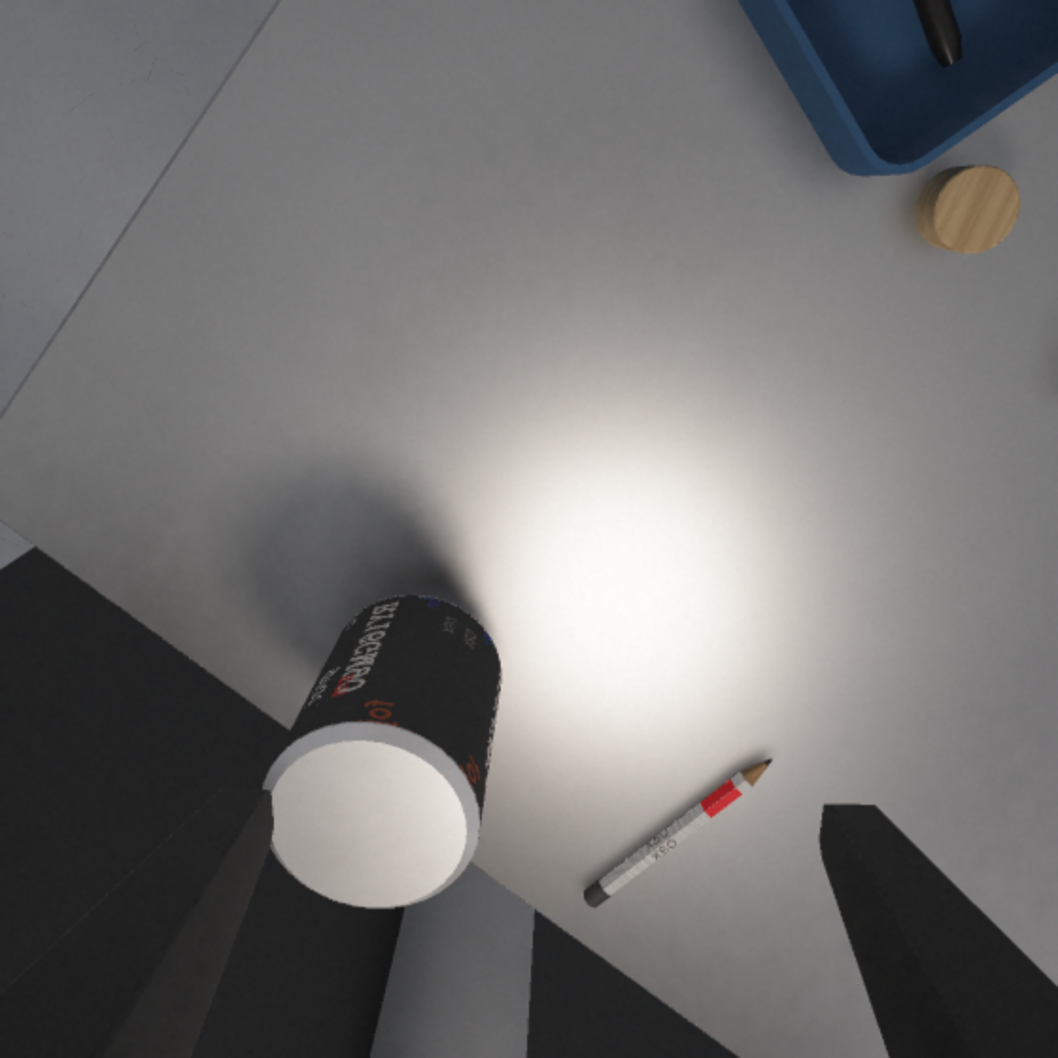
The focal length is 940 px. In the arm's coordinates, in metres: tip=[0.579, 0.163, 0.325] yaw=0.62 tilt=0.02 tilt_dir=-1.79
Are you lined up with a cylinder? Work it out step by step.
Cylinder: at (968, 208)
Where the gripper would land: (565, 379)
Offset right in the picture: about 0.137 m
Offset up in the picture: about 0.066 m
Picture right, in the arm's axes = (cos(yaw), sin(yaw)) = (cos(0.62), sin(0.62)) = (0.814, 0.581)
Picture up, in the arm's axes = (-sin(yaw), cos(yaw)) = (-0.581, 0.814)
Move = offset right * picture right + offset up * picture up = 0.137 * (0.814, 0.581) + 0.066 * (-0.581, 0.814) = (0.073, 0.133) m
Goal = tip + move = (0.579, 0.163) + (0.073, 0.133) = (0.652, 0.296) m
Length of the move = sqrt(0.073^2 + 0.133^2) = 0.152 m
Lined up (within 0.02 m)? 0.152 >= 0.02, so no
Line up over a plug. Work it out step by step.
Plug: at (939, 31)
Where the gripper would land: (565, 379)
Offset right in the picture: about 0.121 m
Offset up in the picture: about 0.121 m
Picture right, in the arm's axes = (cos(yaw), sin(yaw)) = (cos(0.62), sin(0.62)) = (0.814, 0.581)
Picture up, in the arm's axes = (-sin(yaw), cos(yaw)) = (-0.581, 0.814)
Move = offset right * picture right + offset up * picture up = 0.121 * (0.814, 0.581) + 0.121 * (-0.581, 0.814) = (0.028, 0.169) m
Goal = tip + move = (0.579, 0.163) + (0.028, 0.169) = (0.607, 0.332) m
Length of the move = sqrt(0.028^2 + 0.169^2) = 0.171 m
Lined up before the move (within 0.02 m)? 0.171 >= 0.02, so no
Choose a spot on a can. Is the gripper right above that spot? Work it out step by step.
Can: at (390, 756)
Where the gripper would land: (565, 379)
Offset right in the picture: about -0.053 m
Offset up in the picture: about -0.101 m
Picture right, in the arm's axes = (cos(yaw), sin(yaw)) = (cos(0.62), sin(0.62)) = (0.814, 0.581)
Picture up, in the arm's axes = (-sin(yaw), cos(yaw)) = (-0.581, 0.814)
Move = offset right * picture right + offset up * picture up = -0.053 * (0.814, 0.581) + (-0.101) * (-0.581, 0.814) = (0.016, -0.113) m
Goal = tip + move = (0.579, 0.163) + (0.016, -0.113) = (0.595, 0.050) m
Length of the move = sqrt(0.016^2 + (-0.113)^2) = 0.114 m
Lined up (within 0.02 m)? 0.114 >= 0.02, so no
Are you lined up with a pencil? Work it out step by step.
Pencil: at (673, 834)
Where the gripper would land: (565, 379)
Offset right in the picture: about 0.054 m
Offset up in the picture: about -0.205 m
Picture right, in the arm's axes = (cos(yaw), sin(yaw)) = (cos(0.62), sin(0.62)) = (0.814, 0.581)
Picture up, in the arm's axes = (-sin(yaw), cos(yaw)) = (-0.581, 0.814)
Move = offset right * picture right + offset up * picture up = 0.054 * (0.814, 0.581) + (-0.205) * (-0.581, 0.814) = (0.163, -0.135) m
Goal = tip + move = (0.579, 0.163) + (0.163, -0.135) = (0.742, 0.028) m
Length of the move = sqrt(0.163^2 + (-0.135)^2) = 0.212 m
Lined up (within 0.02 m)? 0.212 >= 0.02, so no
